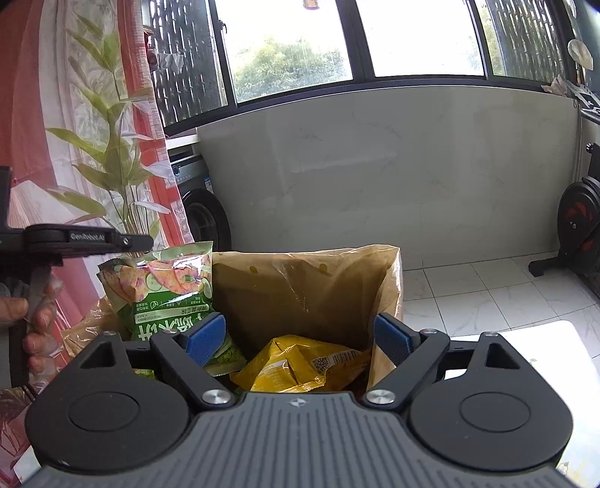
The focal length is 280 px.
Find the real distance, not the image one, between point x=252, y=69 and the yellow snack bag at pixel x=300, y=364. Around 60.7 inches
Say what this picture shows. A gripper faces an open brown bag or box with snack packets, in a bright room with windows and a tiled floor.
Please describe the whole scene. A gripper with blue pads points at an open brown container, with a green packet at its left side and a yellow packet inside. A hand holds a second black device at the left, in front of pink and white curtains with a leaf pattern. Behind are a pale curved wall, a row of windows, a front-loading machine and what looks like exercise equipment on a tiled floor.
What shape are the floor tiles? The floor tiles are four-sided, with straight edges.
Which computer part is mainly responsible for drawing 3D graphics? The graphics card (GPU)
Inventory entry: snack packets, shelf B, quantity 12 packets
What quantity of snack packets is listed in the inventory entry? The entry lists 12 packets.
